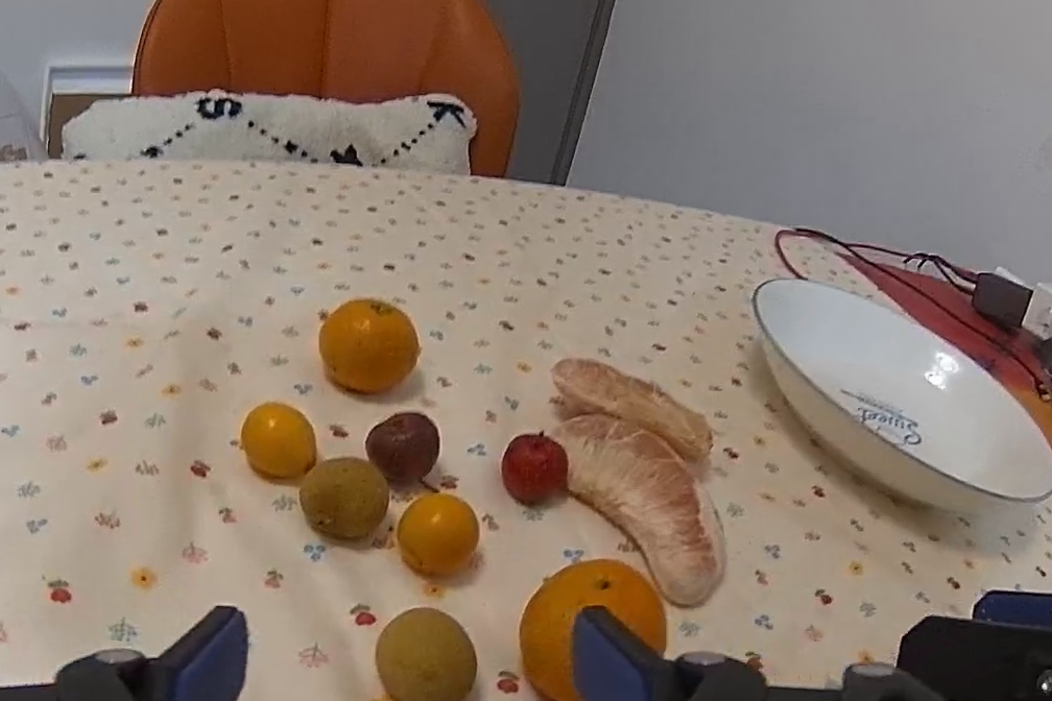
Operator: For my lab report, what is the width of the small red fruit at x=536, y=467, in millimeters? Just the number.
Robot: 24
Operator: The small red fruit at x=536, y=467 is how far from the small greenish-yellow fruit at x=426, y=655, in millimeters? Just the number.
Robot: 99
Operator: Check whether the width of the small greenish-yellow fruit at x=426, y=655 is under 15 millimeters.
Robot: No
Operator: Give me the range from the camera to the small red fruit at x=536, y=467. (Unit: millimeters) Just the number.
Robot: 272
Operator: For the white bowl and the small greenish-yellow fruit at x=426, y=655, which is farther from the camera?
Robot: white bowl
